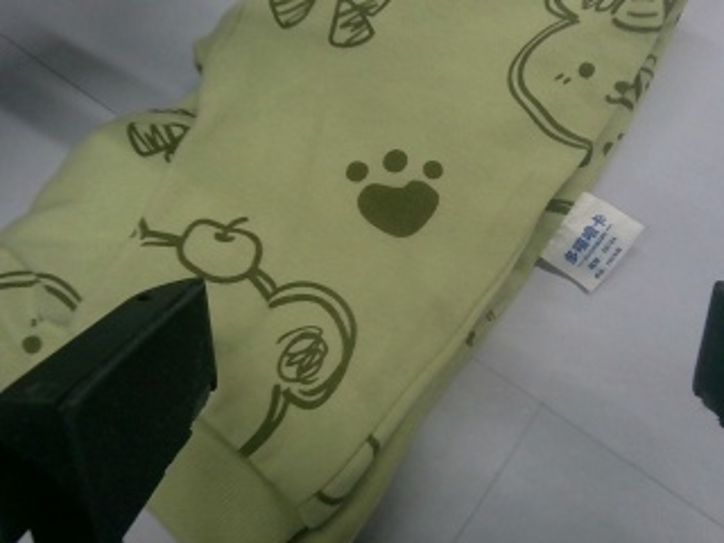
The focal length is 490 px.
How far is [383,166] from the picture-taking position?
0.146 meters

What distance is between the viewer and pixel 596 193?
156mm

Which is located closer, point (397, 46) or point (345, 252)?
point (345, 252)

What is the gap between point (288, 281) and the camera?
13.2 centimetres

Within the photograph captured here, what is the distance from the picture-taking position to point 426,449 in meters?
0.143

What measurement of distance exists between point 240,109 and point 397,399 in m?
0.097

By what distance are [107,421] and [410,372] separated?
0.234 ft

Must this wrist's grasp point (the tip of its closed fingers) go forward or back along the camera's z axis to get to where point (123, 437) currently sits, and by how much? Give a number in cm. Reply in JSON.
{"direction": "back", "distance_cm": 4.4}

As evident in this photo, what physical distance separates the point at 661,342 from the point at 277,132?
132 mm

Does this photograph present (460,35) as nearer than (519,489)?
No

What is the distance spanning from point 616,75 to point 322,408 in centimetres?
12.9

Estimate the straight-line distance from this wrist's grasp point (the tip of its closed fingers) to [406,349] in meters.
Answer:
0.018

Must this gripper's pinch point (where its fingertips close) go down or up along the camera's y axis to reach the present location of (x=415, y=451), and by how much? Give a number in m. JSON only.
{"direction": "down", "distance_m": 0.044}

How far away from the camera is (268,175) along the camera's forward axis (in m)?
0.145

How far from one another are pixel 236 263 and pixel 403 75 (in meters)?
0.079

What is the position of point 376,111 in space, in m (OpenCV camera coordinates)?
(0.005, -0.049, 0.153)

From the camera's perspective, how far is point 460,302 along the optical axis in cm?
12.7

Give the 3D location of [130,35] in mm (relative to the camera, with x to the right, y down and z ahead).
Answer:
(-94, -97, 209)

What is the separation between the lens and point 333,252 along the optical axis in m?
0.137

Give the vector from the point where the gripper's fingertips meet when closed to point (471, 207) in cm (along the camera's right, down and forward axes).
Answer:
(1.2, -2.7, 2.7)

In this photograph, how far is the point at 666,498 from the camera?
0.128 m

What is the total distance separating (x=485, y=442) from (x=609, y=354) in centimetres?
4.6

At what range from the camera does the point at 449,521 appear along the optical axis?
137 millimetres

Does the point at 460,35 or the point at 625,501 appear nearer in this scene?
the point at 625,501

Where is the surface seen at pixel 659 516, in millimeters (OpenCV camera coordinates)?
(82, 68, 128)
